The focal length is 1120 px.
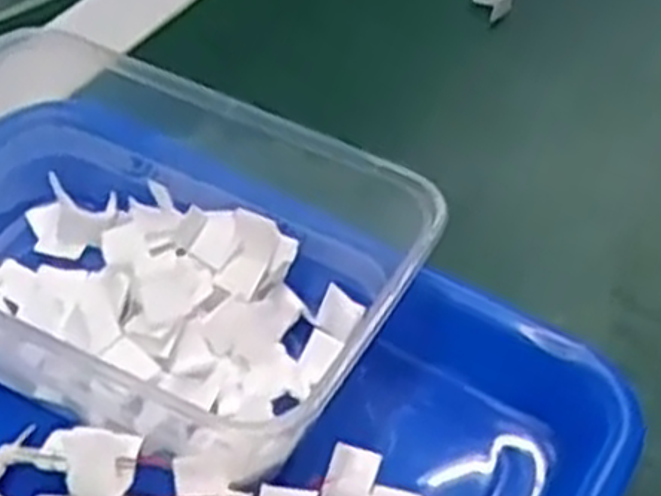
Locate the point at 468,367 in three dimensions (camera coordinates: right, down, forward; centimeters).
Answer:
(4.5, 3.9, 37.0)

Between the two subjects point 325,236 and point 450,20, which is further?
point 450,20

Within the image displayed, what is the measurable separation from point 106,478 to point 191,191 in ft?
0.362

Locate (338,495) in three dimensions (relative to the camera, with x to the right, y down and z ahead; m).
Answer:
(0.002, 0.069, 0.321)

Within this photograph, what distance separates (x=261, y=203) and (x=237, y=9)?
0.184m

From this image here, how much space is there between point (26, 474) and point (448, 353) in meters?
0.135

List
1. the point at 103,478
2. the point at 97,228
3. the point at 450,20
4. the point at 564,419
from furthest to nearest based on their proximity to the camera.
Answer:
the point at 450,20, the point at 97,228, the point at 564,419, the point at 103,478

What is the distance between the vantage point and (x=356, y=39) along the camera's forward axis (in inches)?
20.92

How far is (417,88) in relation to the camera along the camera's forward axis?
0.535m

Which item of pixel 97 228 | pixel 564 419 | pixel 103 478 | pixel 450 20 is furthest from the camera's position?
pixel 450 20

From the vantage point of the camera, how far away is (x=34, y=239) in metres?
0.401

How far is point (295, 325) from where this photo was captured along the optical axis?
0.375 m

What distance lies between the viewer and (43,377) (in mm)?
353

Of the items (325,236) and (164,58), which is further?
(164,58)

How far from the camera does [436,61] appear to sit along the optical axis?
524 millimetres

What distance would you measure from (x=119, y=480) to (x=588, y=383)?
0.142 meters

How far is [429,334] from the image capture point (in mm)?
371

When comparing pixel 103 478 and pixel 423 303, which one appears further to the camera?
pixel 423 303

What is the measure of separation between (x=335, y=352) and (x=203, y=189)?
7.5 cm

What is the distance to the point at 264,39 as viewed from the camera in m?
0.539

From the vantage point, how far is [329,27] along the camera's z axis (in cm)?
53.3

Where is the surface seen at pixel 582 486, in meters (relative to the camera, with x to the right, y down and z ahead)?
(0.074, 0.069, 0.331)

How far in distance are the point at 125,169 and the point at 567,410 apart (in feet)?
0.563
